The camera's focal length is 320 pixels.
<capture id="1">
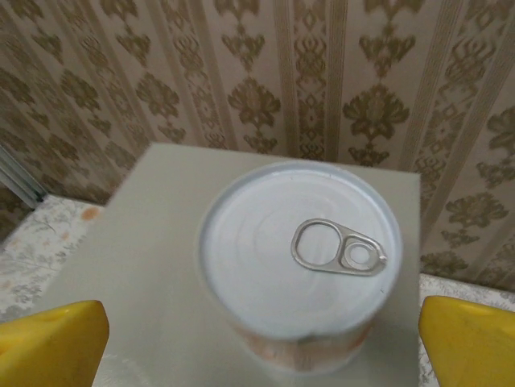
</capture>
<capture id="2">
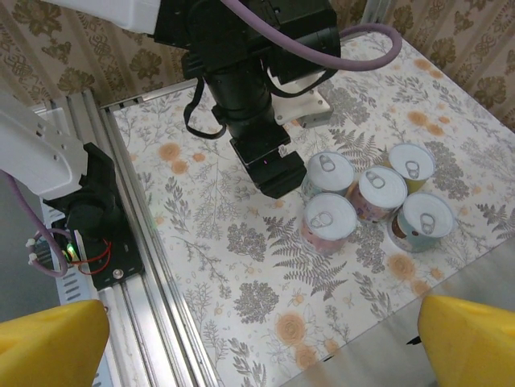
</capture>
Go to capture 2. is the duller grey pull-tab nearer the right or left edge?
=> Right.
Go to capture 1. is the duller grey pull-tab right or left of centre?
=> Right.
